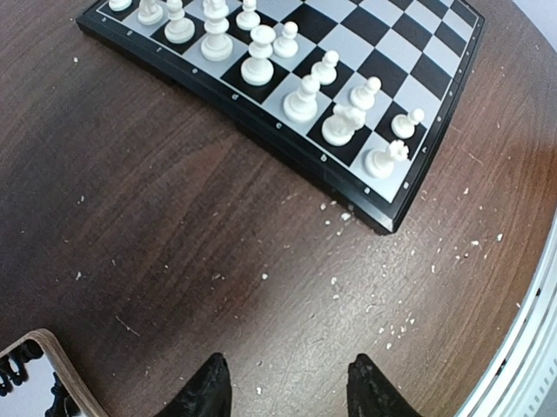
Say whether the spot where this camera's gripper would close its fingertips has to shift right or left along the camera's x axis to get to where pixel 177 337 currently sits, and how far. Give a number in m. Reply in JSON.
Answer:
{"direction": "left", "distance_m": 0.064}

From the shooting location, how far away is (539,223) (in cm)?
21.5

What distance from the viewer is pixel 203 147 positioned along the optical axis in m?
0.170

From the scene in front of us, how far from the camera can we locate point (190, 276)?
16.0 centimetres

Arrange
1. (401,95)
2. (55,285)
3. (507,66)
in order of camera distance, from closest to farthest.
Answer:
(55,285)
(401,95)
(507,66)

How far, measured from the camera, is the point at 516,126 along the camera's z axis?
0.735 feet

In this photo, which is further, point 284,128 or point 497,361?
point 497,361

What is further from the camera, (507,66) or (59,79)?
(507,66)

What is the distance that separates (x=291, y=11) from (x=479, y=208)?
0.208 m

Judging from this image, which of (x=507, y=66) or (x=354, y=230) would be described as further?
(x=507, y=66)

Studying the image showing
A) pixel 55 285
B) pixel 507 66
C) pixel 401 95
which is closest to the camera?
pixel 55 285

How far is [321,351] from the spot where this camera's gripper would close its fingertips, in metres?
0.082

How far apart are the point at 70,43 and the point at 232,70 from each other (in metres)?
0.147

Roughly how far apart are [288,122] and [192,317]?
12.6cm

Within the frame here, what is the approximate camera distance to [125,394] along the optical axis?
5.61 inches

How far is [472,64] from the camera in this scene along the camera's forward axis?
0.661ft

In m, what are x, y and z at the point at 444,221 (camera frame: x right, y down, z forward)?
(0.115, 0.004, 0.192)

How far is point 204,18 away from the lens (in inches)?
6.42

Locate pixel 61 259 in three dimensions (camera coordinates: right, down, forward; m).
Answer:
(-0.142, 0.027, 0.146)

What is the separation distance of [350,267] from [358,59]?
0.140m

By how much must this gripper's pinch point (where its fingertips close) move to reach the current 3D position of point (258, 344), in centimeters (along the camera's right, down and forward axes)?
(-1.8, 2.2, 6.8)

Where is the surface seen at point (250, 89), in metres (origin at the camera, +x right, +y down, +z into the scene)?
(-0.021, -0.075, 0.162)

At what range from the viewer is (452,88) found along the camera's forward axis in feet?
0.628

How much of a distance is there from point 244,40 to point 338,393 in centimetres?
23.7

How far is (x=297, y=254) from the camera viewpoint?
0.562 feet

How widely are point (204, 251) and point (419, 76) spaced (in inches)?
7.60

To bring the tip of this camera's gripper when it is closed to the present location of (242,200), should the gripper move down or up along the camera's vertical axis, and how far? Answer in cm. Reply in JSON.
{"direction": "up", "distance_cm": 6.3}
